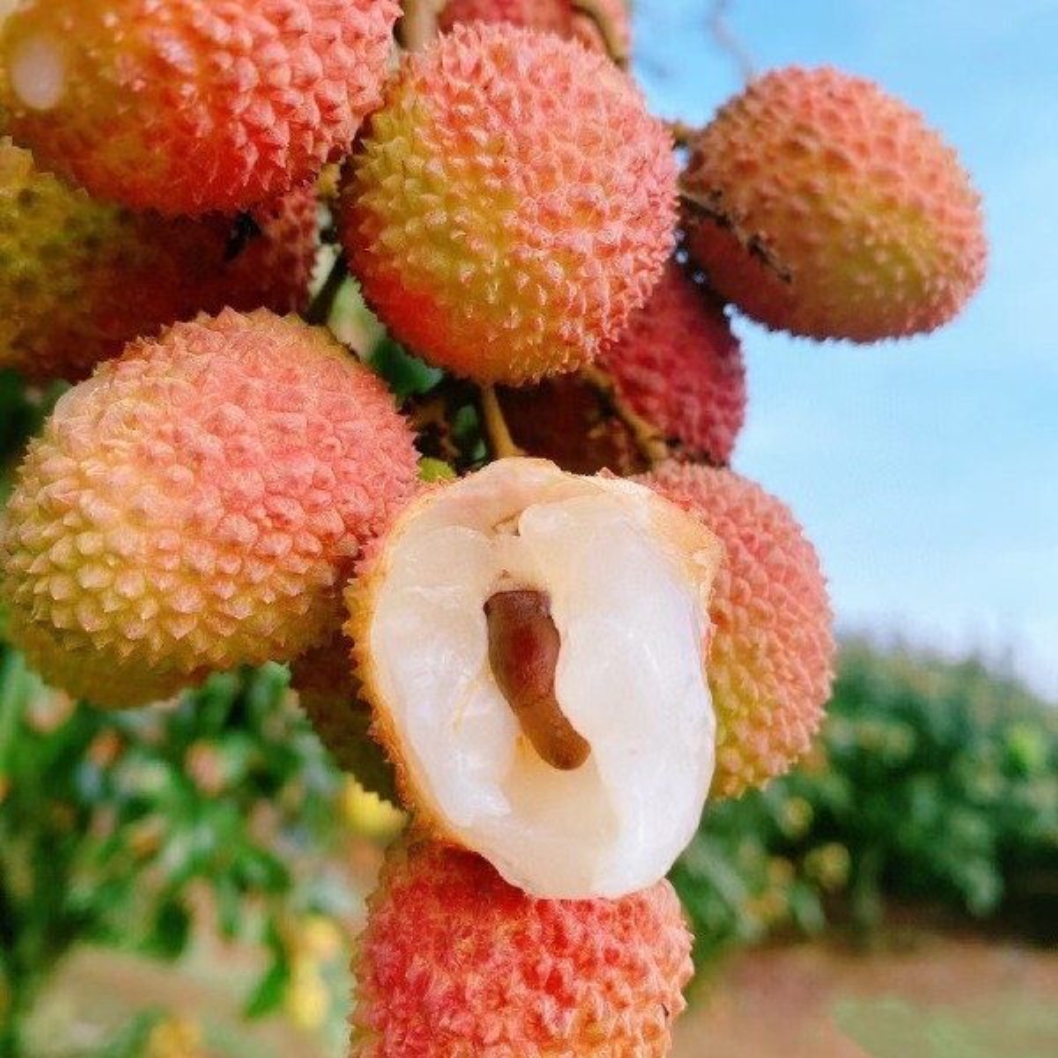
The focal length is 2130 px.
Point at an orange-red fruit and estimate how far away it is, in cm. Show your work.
Pixel: (508, 205)
Endpoints: (484, 381), (533, 32)
Size in the image = sqrt((533 - 484)**2 + (381 - 32)**2) = 352 px
Actual size ~ 3.4 cm
Distance from the camera = focal length * actual size / size in the image = 2130 * 3.4 / 352 = 20.6 cm
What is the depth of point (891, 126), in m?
0.251
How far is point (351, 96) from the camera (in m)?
0.202
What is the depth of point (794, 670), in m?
0.221
